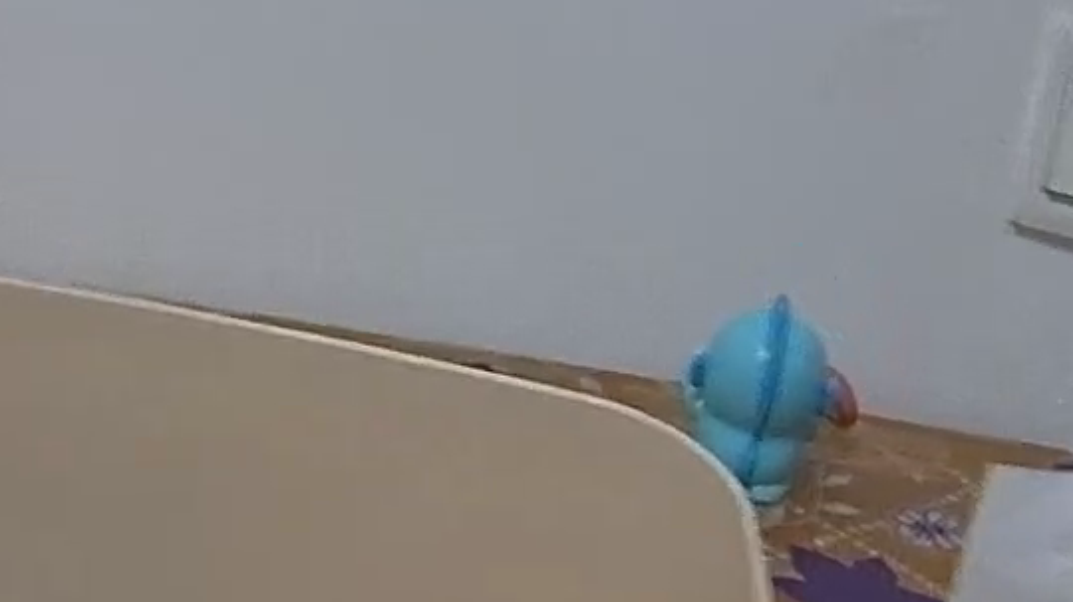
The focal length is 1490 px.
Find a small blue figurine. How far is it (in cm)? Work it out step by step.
Location: (760, 388)
Edges: (712, 339), (808, 439)
Apparent size = √((808 - 712)² + (439 - 339)²) = 139 px
True size ≈ 4.8 cm
Depth = focal length · true size / apparent size = 1490 · 4.8 / 139 = 51.5 cm
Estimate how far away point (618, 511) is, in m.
0.297
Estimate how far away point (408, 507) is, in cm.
31.5
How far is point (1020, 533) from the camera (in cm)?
24.8
